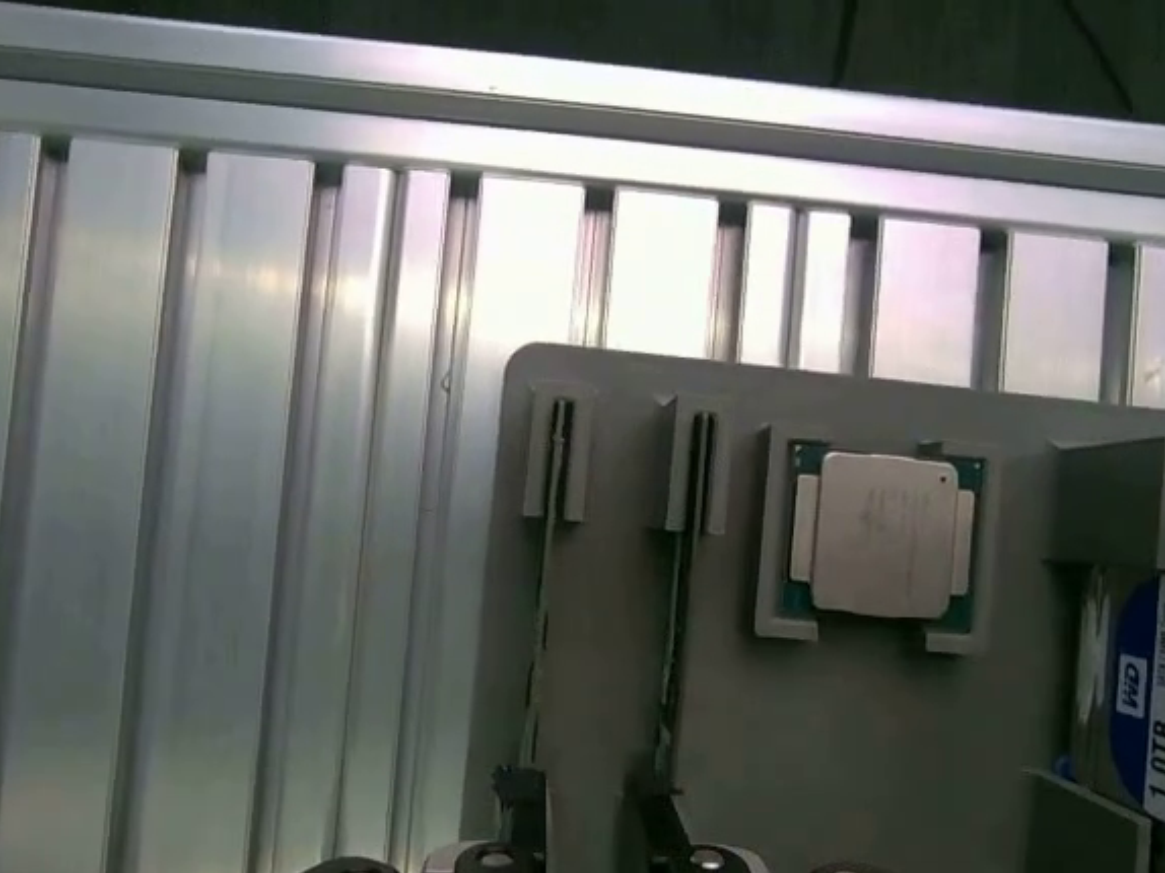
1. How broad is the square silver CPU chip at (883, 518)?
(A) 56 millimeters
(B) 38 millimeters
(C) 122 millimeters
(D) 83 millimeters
B
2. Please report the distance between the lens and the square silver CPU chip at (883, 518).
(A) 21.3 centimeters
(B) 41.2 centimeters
A
